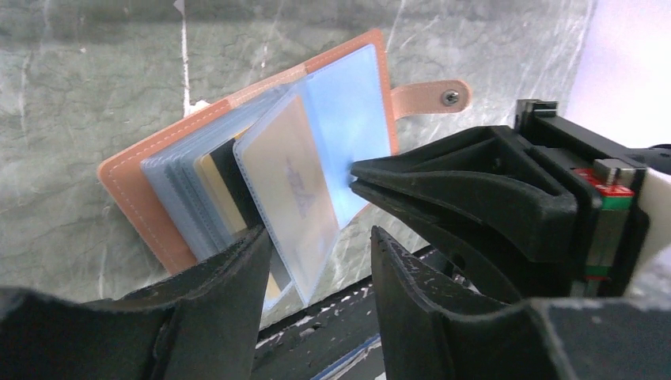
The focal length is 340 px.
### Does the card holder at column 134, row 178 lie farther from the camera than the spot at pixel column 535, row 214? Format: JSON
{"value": true}

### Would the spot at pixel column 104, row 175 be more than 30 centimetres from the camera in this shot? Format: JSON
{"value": false}

